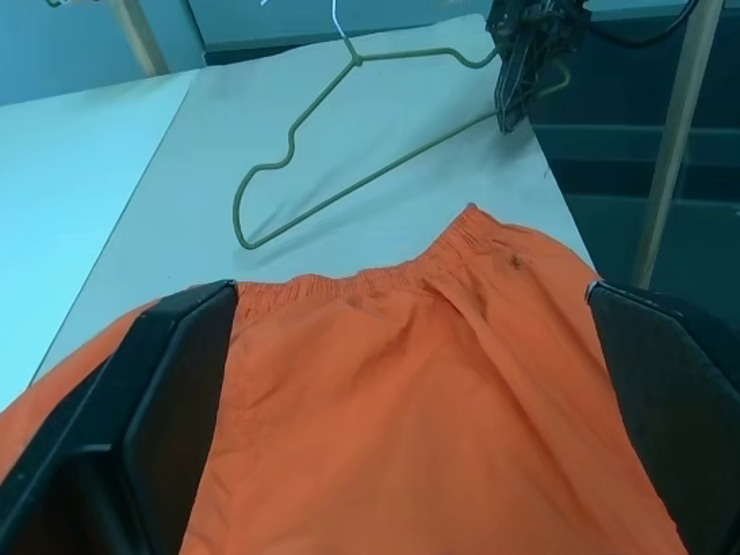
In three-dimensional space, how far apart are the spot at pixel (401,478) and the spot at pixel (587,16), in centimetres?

About 32.5 centimetres.

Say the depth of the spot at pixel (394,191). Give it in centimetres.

Somewhere near 42.5 centimetres.

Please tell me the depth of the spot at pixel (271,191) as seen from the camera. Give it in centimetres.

The spot at pixel (271,191) sits about 46.0 centimetres away.

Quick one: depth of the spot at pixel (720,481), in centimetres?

6.9 centimetres or so.

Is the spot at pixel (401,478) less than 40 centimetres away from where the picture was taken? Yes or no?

yes

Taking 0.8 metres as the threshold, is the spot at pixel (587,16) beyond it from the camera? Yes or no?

no

